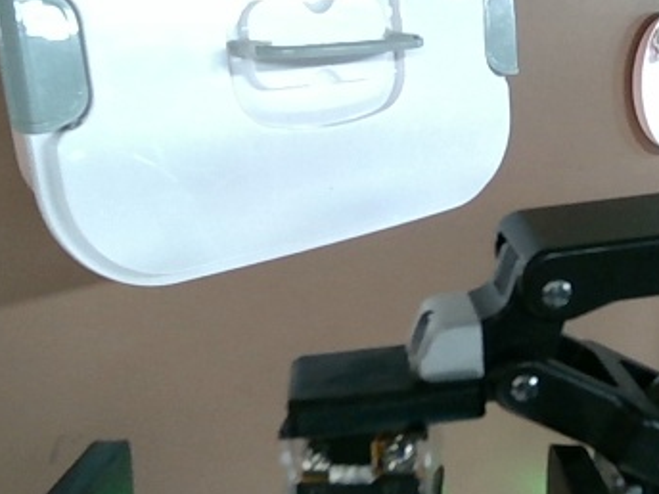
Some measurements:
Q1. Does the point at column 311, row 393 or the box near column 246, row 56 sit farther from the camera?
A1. The more distant is the box near column 246, row 56.

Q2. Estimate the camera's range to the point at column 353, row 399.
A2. It's 16.0 cm away.

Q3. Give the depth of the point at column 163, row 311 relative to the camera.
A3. The camera is 55.9 cm from the point at column 163, row 311.

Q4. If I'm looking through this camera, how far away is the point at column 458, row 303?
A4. It's about 16.6 cm away.

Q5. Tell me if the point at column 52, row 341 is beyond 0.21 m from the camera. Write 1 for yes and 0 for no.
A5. 1

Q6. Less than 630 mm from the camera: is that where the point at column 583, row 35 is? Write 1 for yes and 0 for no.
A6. 0

